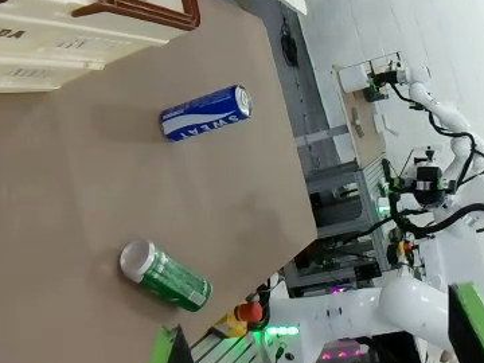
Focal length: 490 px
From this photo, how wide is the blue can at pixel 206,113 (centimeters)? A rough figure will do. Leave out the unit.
5
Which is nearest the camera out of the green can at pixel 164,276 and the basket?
basket
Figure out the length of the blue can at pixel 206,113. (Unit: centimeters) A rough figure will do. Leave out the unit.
14
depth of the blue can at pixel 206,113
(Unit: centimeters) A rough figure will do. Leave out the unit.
70
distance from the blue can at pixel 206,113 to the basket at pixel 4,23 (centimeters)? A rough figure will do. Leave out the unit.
42
